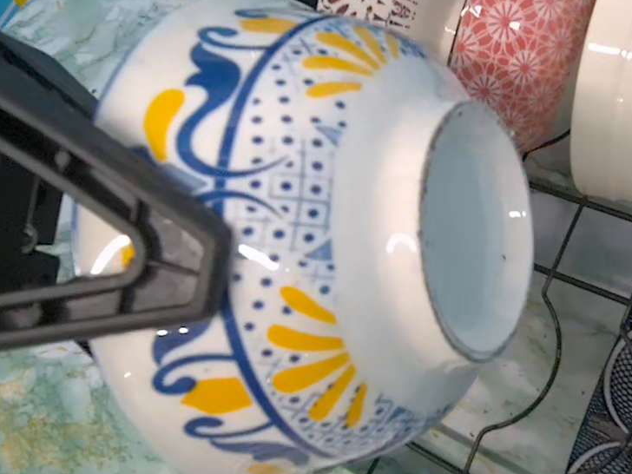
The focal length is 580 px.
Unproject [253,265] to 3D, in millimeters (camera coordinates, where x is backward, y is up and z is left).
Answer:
(-106, -5, 10)

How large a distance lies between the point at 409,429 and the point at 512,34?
15.6cm

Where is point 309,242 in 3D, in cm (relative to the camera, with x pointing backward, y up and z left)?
(-10.5, -0.1, 0.0)

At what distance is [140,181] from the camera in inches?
4.23

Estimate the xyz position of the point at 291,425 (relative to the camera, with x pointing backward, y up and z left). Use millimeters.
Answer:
(-115, -34, 4)

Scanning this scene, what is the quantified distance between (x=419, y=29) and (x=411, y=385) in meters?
0.190

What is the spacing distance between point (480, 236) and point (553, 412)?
6.37 inches

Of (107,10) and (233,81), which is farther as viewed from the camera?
(107,10)

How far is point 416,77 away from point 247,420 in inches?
2.84

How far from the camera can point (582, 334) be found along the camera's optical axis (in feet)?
0.847

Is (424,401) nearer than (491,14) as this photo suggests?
Yes

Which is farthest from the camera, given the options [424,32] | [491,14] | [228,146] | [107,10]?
[107,10]

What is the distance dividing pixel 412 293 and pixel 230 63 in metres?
0.054

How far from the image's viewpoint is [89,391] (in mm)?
345

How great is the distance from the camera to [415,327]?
111mm

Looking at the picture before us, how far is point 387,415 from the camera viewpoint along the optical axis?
11.9 cm

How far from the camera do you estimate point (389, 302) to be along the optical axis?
109mm

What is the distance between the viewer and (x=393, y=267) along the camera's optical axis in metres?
0.108

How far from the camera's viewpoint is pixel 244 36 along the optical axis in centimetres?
12.0

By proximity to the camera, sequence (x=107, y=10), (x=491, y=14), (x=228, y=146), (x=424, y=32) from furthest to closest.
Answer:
(x=107, y=10) → (x=424, y=32) → (x=491, y=14) → (x=228, y=146)

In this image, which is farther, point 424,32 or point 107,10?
point 107,10

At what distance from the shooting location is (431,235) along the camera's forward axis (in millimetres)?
113

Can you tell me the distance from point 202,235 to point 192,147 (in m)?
0.017
